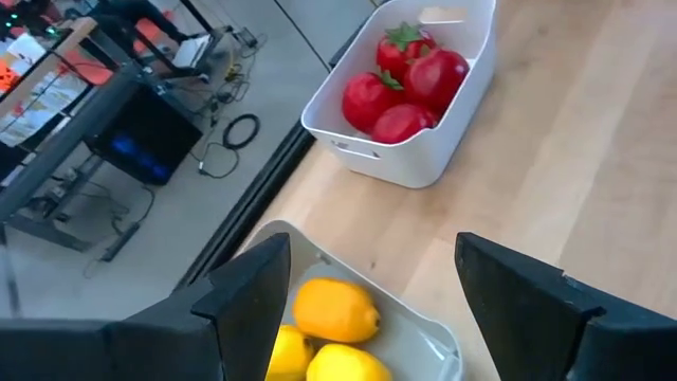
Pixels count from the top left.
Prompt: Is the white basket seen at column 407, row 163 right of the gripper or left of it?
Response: Right

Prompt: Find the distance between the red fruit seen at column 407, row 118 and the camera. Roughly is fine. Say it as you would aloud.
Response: Thirty-one centimetres

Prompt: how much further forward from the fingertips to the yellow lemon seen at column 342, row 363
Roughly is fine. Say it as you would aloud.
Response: Nine centimetres

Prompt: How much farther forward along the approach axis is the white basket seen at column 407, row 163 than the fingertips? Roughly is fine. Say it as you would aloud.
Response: Twenty centimetres

